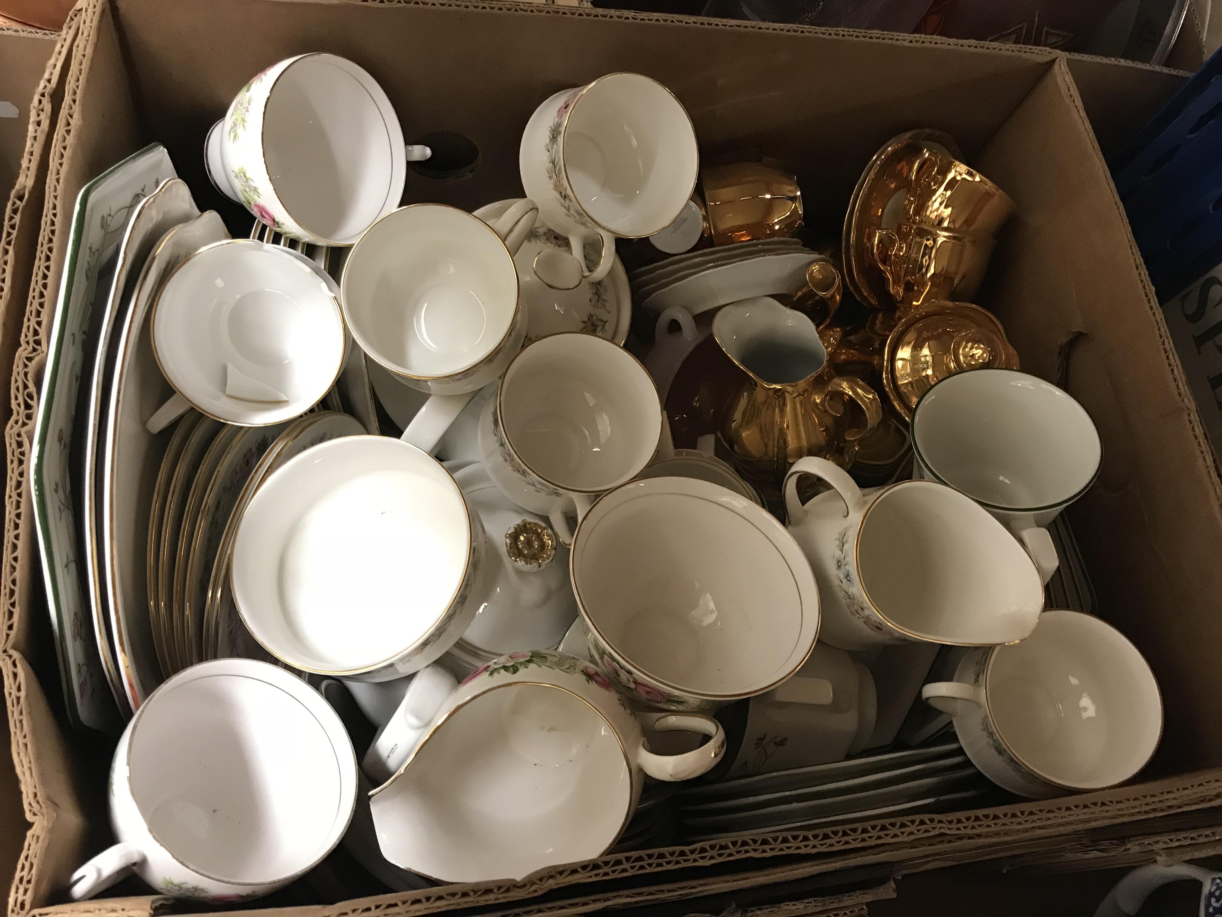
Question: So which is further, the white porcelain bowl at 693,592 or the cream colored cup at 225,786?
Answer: The white porcelain bowl.

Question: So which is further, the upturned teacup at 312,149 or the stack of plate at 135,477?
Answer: The upturned teacup.

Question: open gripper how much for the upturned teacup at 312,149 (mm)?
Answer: 88 millimetres.

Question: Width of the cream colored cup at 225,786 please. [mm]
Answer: 88 millimetres.

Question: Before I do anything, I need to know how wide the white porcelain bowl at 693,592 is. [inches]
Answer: 3.8 inches.

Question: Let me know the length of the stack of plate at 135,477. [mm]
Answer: 218 millimetres.

